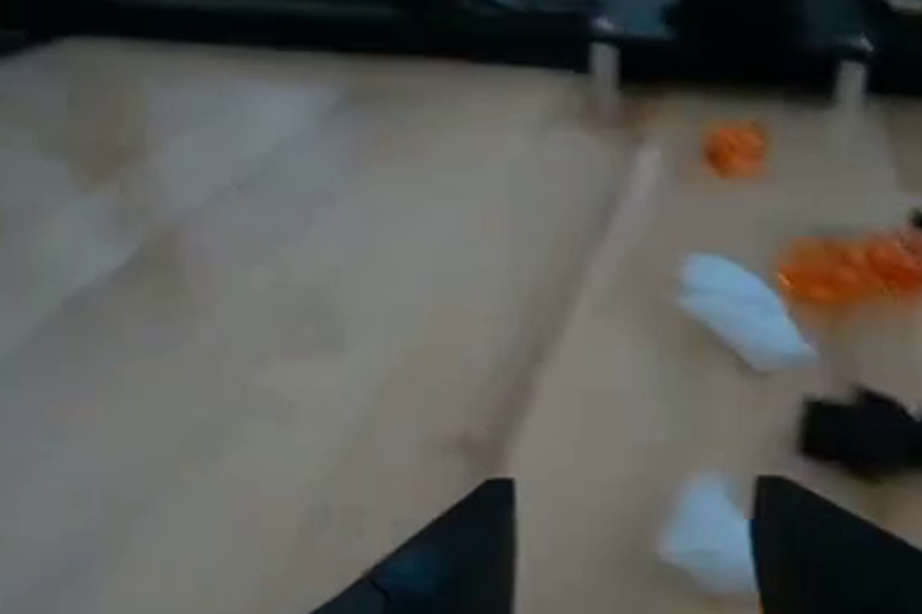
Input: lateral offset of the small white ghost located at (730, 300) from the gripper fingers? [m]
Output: Roughly 0.037 m right.
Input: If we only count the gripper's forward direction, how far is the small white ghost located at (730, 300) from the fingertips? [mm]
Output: 114 mm in the pointing direction.
